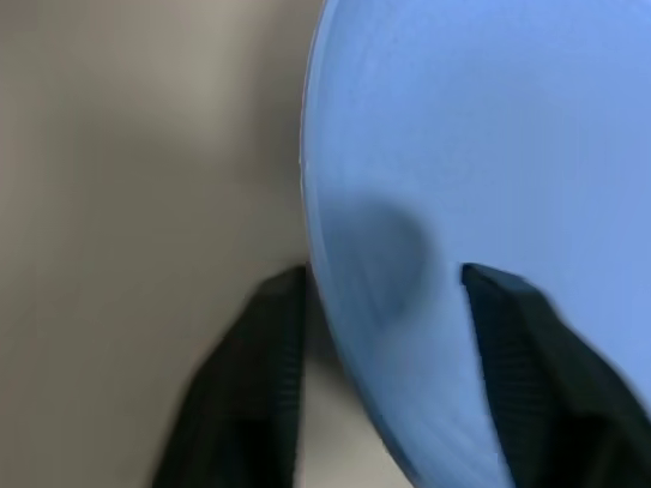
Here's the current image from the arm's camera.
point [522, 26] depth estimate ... 13.0 cm.
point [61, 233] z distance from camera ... 9.6 cm.
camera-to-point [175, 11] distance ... 10.8 cm.
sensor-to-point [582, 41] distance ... 14.1 cm.
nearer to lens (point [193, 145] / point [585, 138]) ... Point [193, 145].
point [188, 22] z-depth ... 10.9 cm.
